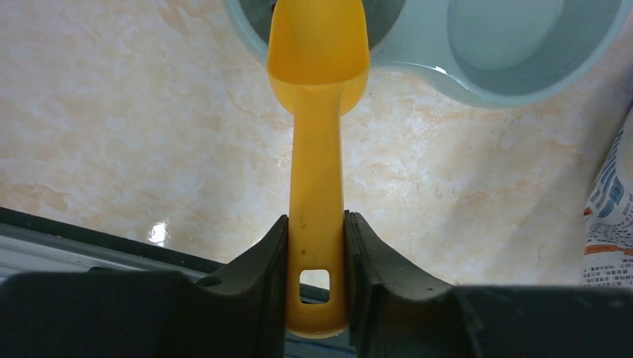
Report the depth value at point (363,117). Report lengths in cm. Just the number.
30.9

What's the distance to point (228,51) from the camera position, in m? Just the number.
0.283

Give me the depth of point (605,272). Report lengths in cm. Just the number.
25.8

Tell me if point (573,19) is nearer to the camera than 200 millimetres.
No.

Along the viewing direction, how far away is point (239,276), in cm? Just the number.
7.8

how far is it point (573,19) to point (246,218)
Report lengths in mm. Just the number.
347

